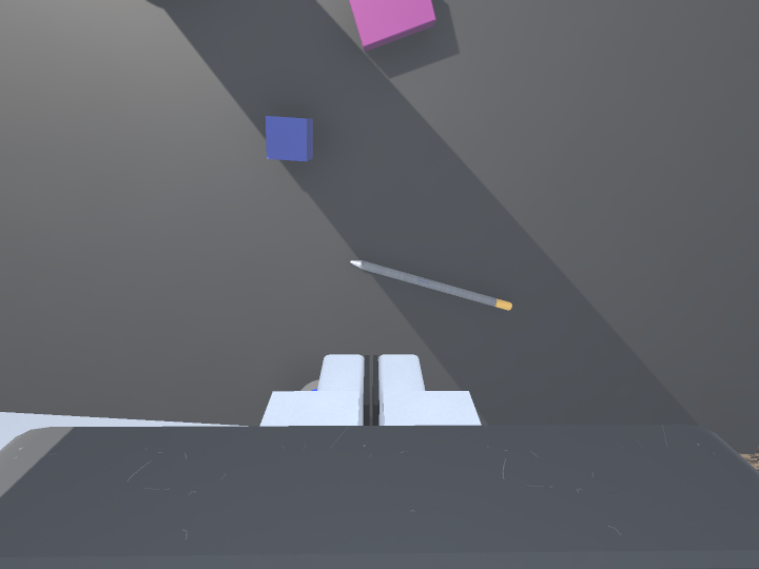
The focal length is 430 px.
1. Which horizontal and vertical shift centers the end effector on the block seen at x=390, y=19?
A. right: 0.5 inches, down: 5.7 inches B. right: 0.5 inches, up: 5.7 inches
B
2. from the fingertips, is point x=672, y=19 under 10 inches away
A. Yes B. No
B
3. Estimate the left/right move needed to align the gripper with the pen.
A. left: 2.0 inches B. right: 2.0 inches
B
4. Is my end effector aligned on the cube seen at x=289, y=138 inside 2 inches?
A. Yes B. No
B
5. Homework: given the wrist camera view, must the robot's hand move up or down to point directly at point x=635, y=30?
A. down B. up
B
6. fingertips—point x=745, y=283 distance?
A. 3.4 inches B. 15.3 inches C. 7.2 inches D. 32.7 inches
B
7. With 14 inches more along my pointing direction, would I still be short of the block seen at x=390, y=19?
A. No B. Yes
A
